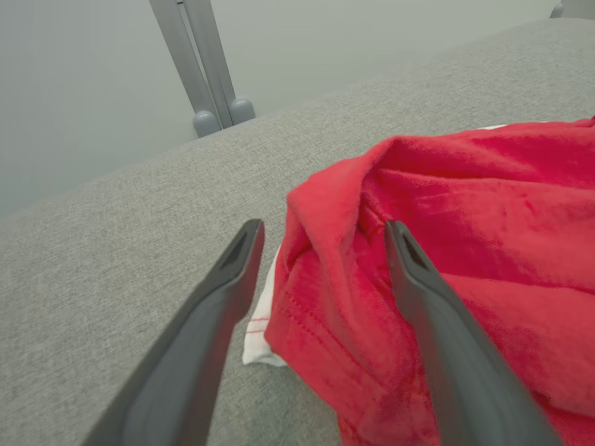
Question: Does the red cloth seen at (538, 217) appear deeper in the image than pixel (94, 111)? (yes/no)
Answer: no

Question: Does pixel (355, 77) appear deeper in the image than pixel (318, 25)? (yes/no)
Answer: yes

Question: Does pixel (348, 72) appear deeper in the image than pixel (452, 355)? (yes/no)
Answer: yes

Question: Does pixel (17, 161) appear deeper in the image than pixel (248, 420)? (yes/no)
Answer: yes

